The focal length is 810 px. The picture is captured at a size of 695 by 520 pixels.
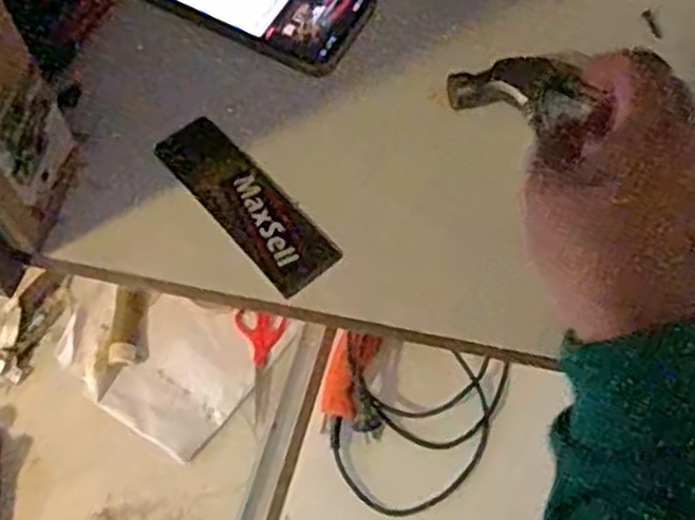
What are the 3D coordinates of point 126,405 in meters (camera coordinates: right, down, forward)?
(-0.282, 0.185, 1.054)

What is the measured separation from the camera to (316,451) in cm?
98.9

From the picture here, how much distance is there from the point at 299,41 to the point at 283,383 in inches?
23.23

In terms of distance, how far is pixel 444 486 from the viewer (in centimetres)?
94.9

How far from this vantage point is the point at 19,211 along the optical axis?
0.450 meters

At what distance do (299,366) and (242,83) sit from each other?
573mm

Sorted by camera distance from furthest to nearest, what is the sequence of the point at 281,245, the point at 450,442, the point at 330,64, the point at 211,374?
the point at 211,374 → the point at 450,442 → the point at 330,64 → the point at 281,245

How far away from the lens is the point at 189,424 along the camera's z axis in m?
1.046

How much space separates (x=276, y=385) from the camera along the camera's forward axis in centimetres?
104.8

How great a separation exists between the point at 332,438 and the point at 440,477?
0.139 m

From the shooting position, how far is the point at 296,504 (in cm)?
96.7

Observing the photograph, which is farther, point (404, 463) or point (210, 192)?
point (404, 463)

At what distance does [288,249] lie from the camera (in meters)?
0.485

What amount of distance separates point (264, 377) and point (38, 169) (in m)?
0.642

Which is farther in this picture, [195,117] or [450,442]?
[450,442]

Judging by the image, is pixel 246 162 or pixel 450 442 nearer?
pixel 246 162

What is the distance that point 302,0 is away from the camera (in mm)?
555

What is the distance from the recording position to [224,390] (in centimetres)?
106.7

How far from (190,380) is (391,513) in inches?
12.39

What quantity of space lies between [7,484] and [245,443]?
0.955ft

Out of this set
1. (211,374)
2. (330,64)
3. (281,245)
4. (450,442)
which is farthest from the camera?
(211,374)

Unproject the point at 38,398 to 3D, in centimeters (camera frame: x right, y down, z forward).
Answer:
(-39.4, 17.6, 105.9)

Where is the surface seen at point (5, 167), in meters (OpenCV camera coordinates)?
(-0.177, -0.048, 0.426)
